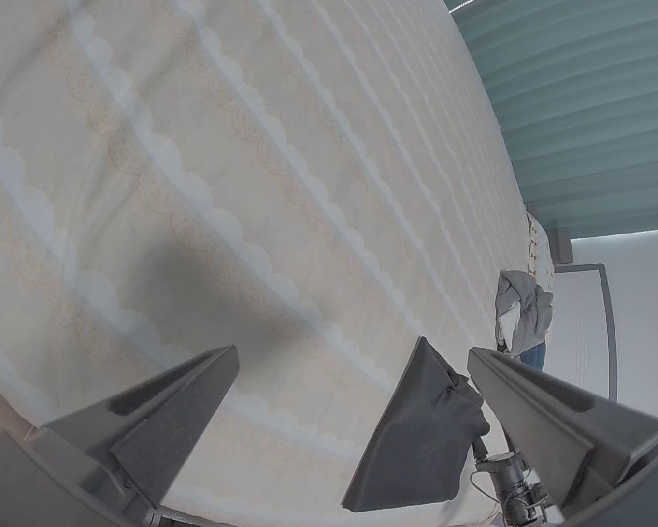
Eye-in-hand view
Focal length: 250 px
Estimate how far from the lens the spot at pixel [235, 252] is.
15.3 centimeters.
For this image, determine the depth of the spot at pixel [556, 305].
109.2 centimeters.
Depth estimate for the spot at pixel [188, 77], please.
12.5 centimeters.
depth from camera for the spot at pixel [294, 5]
17.1 centimeters.
